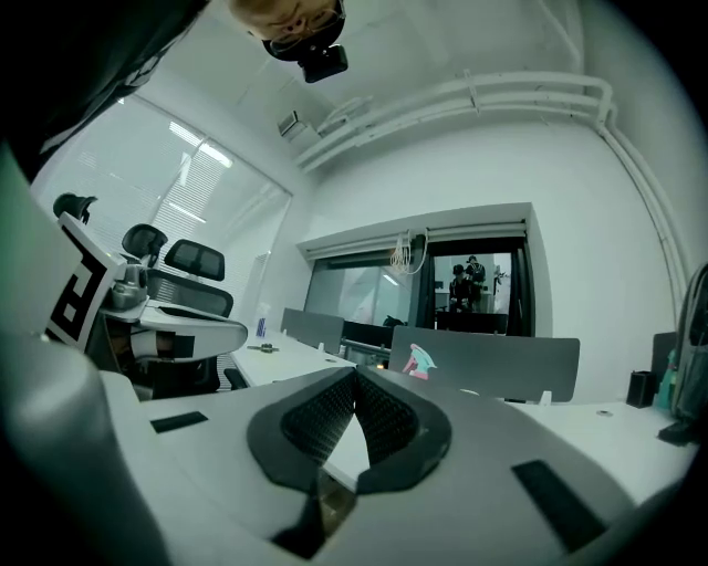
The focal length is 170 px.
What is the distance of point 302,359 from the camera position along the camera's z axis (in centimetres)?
78.2

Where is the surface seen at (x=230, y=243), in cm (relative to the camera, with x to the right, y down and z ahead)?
(-119.5, -39.0, 136.9)

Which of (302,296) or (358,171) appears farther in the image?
(302,296)

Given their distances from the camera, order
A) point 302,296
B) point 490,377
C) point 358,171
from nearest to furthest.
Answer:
1. point 490,377
2. point 358,171
3. point 302,296

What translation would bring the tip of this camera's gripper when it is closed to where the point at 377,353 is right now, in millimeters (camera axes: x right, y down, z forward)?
(262, 728, 1701)

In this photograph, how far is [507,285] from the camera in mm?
1070

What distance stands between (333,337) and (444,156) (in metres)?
1.653

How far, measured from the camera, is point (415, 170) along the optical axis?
1.215 m

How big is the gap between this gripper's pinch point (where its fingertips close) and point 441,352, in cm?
67.8

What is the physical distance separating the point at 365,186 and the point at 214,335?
1744mm

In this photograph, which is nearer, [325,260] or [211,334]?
[211,334]

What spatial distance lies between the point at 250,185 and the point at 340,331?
173.0 cm

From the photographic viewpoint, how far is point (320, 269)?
2152mm

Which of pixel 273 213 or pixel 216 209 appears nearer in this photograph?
pixel 216 209

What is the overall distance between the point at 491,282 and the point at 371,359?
4.891 feet

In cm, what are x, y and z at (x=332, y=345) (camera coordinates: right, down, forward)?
(-14.5, 39.1, 102.7)

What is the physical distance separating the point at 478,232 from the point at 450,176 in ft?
1.526

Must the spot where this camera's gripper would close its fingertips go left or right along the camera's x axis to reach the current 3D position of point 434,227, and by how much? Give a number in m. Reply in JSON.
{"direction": "right", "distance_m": 0.590}

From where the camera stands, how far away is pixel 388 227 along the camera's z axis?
1.272m

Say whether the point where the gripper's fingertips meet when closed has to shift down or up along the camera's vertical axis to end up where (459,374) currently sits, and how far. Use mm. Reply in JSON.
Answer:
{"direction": "down", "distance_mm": 305}

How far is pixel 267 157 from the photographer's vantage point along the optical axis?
151.7 cm

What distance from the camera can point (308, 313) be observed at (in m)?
1.269

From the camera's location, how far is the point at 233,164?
50.03 inches

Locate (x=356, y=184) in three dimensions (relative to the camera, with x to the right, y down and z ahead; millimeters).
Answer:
(16, -1057, 1609)

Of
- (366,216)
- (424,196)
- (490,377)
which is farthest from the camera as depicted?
(366,216)

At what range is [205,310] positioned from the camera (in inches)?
29.46

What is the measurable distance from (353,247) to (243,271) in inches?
43.78
